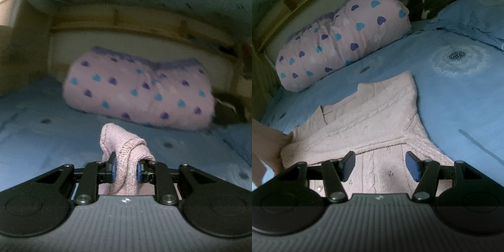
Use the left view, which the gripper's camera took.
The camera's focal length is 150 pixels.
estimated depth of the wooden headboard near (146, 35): 1205 mm
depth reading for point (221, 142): 753 mm
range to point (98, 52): 885 mm
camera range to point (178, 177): 92 mm
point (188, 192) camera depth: 71 mm
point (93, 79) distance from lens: 765 mm
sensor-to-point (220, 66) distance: 1182 mm
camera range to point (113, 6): 1086 mm
